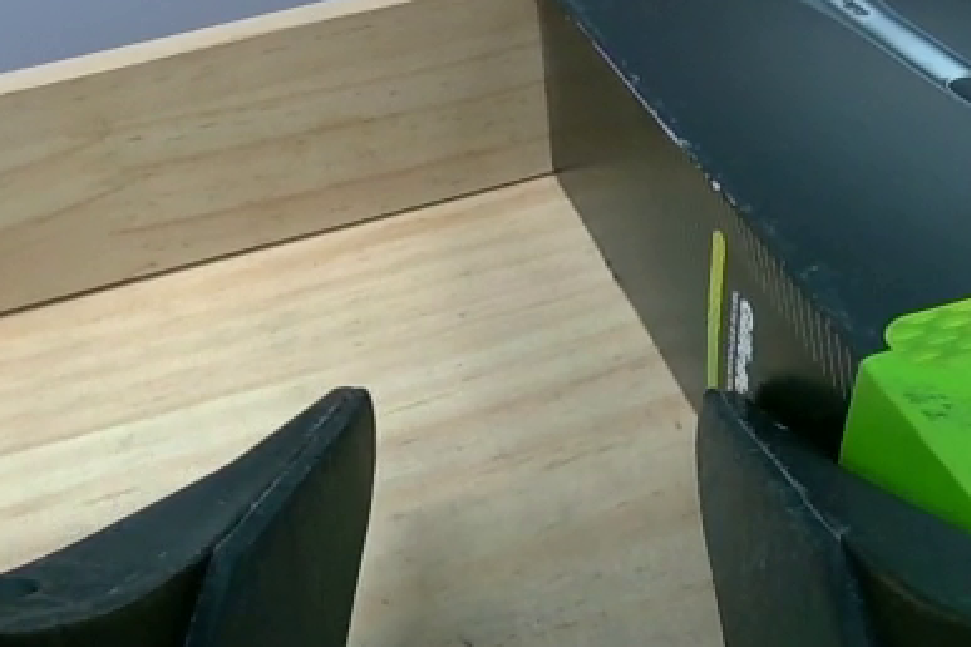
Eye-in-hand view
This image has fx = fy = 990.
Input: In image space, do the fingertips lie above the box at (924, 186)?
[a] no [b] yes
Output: a
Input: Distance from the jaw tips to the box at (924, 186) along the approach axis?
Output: 0.6in
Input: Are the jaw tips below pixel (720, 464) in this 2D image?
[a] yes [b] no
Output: b
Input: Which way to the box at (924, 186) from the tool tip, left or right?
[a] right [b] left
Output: a
